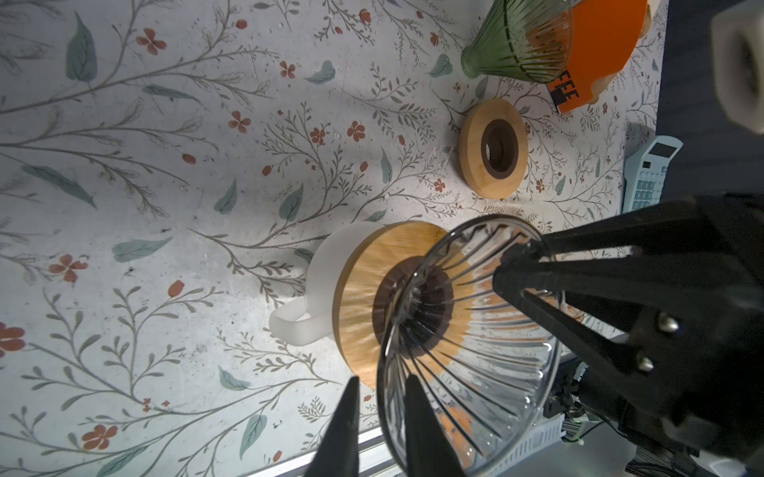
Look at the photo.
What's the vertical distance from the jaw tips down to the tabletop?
0.151m

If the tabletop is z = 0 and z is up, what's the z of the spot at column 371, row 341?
0.098m

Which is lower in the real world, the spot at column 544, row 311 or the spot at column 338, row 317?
the spot at column 338, row 317

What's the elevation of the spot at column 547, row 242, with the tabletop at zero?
0.148m

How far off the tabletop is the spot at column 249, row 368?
0.000m

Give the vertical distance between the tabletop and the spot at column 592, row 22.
0.066m

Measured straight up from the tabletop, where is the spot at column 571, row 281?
0.168m

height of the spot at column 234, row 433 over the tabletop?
0.000m

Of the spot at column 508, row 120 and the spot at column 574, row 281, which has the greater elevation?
the spot at column 574, row 281

